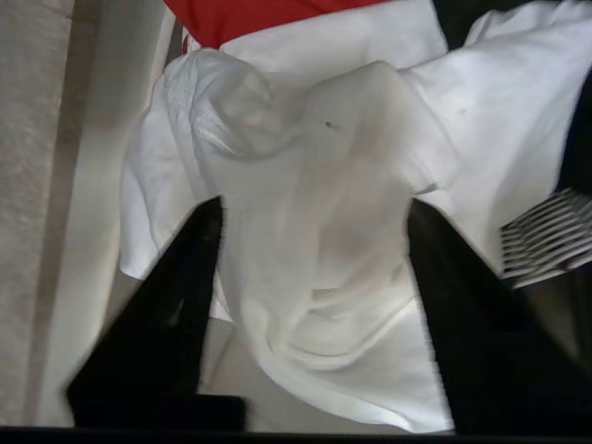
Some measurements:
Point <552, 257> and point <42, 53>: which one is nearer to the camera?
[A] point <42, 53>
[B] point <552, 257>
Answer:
B
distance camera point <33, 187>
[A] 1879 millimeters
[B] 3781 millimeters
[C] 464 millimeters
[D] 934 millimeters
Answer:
C
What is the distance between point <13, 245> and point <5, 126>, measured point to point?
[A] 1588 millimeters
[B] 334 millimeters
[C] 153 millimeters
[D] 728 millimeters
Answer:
C
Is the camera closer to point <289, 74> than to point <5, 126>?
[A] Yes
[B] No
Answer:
A
